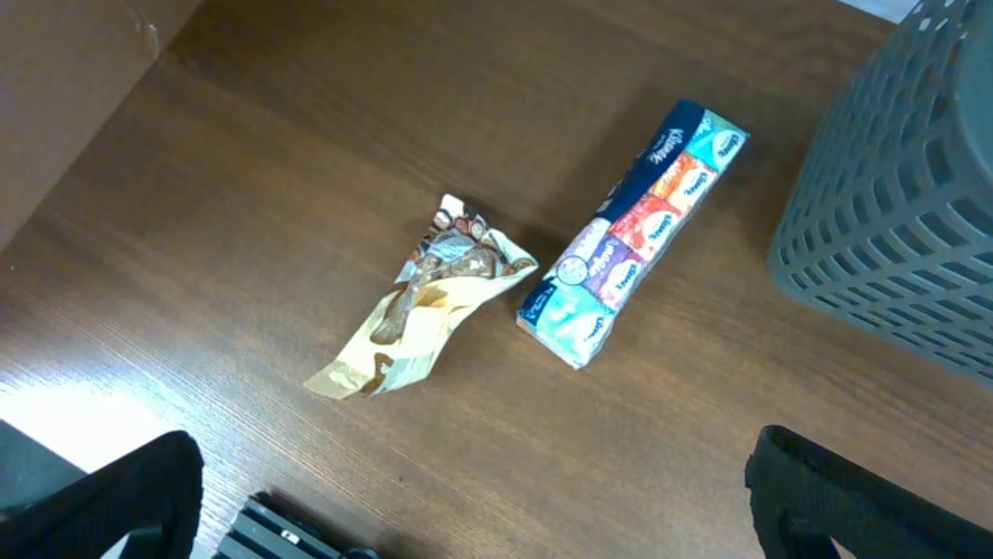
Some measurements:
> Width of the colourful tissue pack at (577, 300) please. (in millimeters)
66 millimetres.
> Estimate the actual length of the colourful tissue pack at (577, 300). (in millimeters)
265 millimetres.
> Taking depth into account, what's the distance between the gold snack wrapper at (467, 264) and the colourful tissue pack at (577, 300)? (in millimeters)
99 millimetres.
